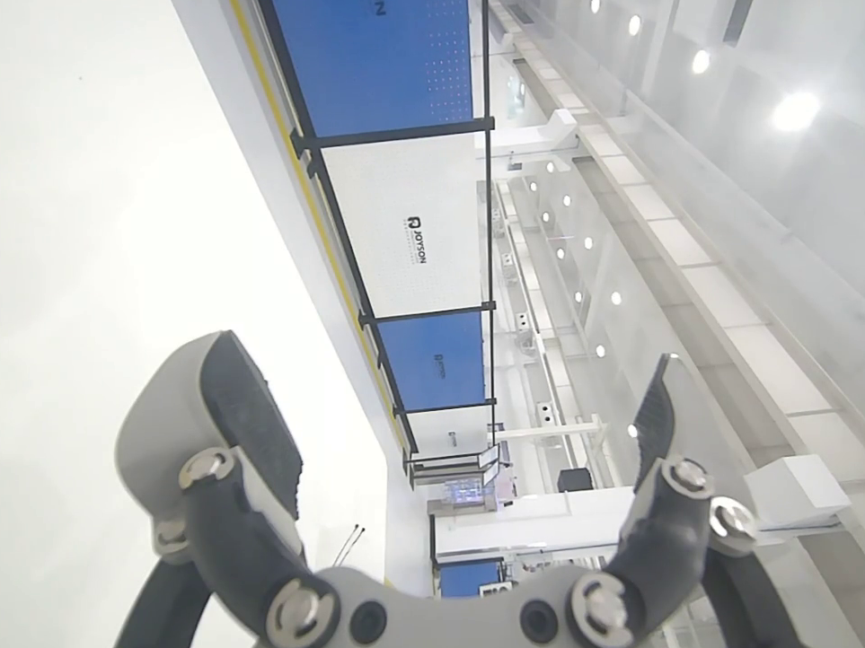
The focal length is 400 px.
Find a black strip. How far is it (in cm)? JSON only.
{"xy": [474, 125], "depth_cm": 213.9}
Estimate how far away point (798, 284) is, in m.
3.202
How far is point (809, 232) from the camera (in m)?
3.114
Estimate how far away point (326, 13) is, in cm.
190.4
